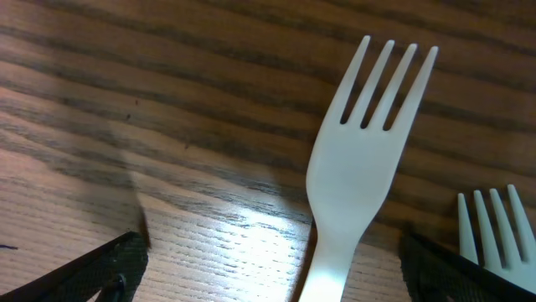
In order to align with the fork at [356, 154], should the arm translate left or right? Right.
